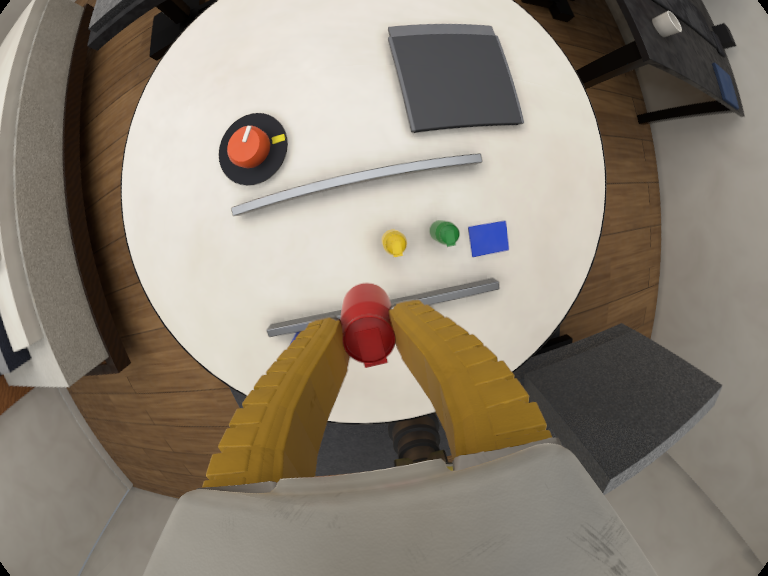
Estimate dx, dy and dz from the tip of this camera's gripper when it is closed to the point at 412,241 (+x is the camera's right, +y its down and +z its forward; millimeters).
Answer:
(57, -105, 304)

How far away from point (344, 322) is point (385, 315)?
24mm

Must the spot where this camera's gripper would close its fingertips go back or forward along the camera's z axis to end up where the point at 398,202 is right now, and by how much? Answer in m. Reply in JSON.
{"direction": "forward", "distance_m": 0.285}

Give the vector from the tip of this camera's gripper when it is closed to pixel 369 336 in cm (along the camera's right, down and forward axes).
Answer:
(0.1, 0.0, -0.8)

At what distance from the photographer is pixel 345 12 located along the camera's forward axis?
34.3cm

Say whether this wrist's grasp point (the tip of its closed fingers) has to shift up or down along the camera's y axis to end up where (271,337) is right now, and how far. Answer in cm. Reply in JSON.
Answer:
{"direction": "down", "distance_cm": 6.7}

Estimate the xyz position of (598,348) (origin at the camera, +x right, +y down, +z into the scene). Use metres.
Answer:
(0.753, 0.212, 0.784)

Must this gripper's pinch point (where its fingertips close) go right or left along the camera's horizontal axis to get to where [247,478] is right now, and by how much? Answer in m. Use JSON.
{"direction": "left", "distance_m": 0.026}

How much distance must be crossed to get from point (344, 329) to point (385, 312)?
25 millimetres

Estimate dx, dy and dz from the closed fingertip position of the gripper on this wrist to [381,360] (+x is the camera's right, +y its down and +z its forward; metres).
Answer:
(0.007, 0.015, -0.006)

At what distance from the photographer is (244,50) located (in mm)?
351

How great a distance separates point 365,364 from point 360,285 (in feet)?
0.21

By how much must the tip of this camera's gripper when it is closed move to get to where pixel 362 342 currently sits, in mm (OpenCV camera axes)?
(-3, 4, -8)

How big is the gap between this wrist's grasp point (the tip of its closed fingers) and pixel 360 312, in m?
0.02

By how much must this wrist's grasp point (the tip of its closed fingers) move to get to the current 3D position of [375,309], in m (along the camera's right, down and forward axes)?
(0.004, -0.015, -0.005)

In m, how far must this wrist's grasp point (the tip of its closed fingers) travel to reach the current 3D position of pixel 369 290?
0.04

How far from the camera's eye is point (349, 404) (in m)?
0.56

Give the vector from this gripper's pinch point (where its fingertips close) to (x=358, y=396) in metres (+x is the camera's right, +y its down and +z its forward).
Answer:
(-0.043, 0.194, 0.384)

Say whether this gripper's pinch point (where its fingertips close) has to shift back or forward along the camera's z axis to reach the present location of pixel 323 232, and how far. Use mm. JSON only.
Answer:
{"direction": "forward", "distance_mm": 292}

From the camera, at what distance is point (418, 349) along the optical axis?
0.371 ft
